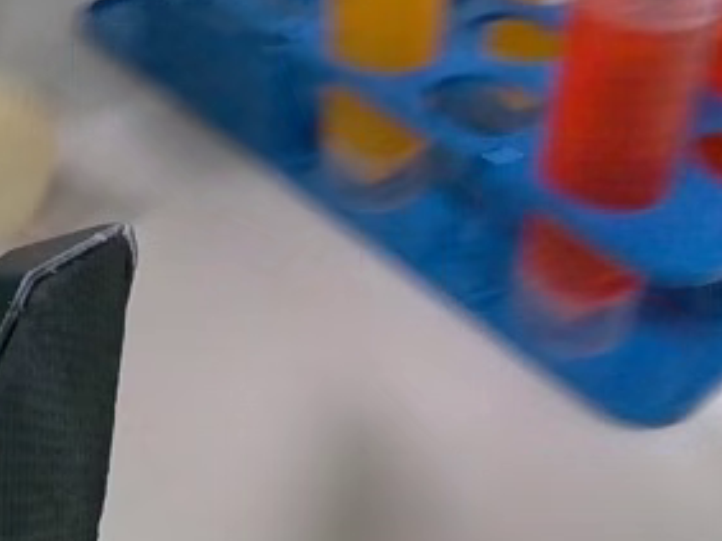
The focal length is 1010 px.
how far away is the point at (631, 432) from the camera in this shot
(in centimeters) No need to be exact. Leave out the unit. 22
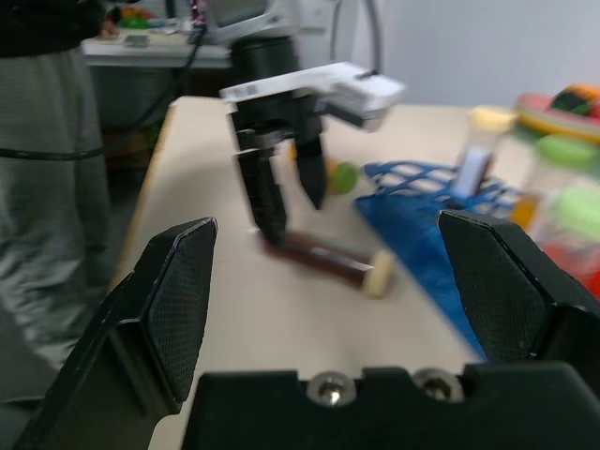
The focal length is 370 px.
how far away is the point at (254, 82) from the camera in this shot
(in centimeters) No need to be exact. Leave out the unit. 22
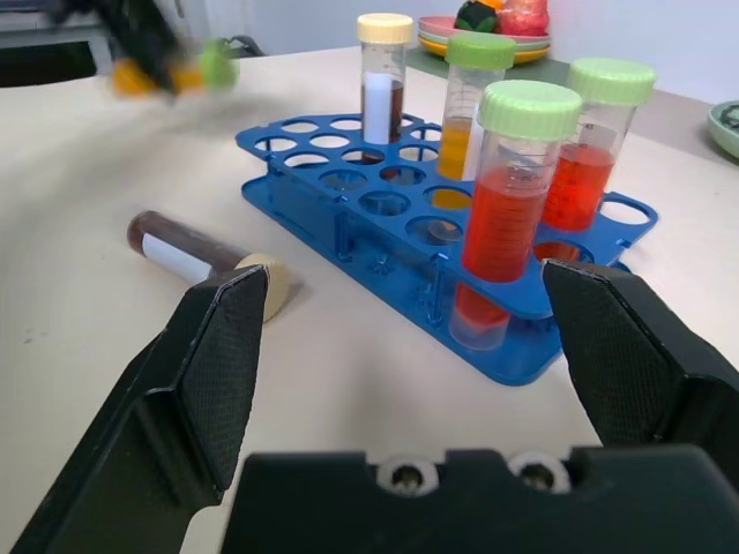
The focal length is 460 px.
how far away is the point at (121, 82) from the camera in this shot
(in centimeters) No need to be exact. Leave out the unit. 36
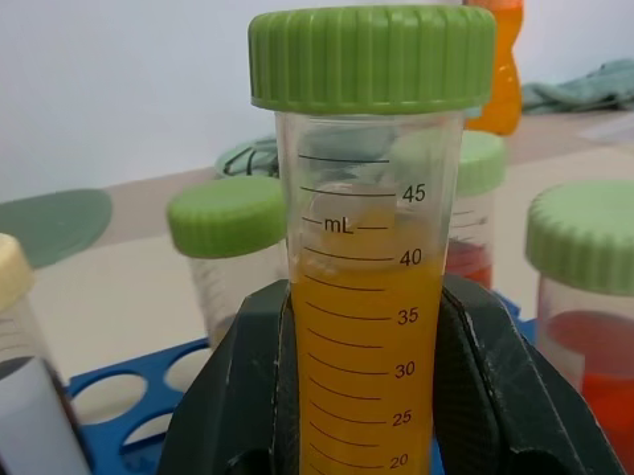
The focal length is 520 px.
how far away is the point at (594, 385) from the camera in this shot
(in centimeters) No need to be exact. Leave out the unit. 11
